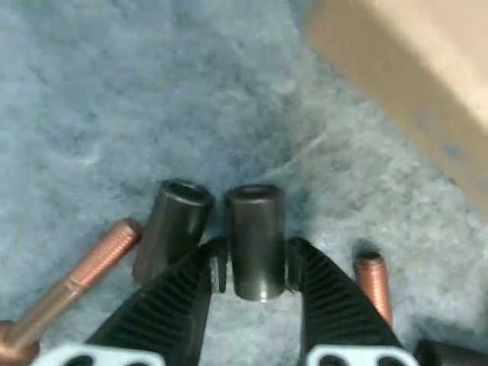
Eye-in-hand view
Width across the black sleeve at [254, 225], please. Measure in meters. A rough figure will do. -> About 0.02m.
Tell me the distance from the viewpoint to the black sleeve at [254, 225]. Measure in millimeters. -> About 105mm.
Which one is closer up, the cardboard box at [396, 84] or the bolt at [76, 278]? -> The cardboard box.
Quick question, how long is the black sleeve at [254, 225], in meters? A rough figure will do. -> About 0.04m.
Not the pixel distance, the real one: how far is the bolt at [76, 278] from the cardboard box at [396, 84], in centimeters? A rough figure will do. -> About 12cm.
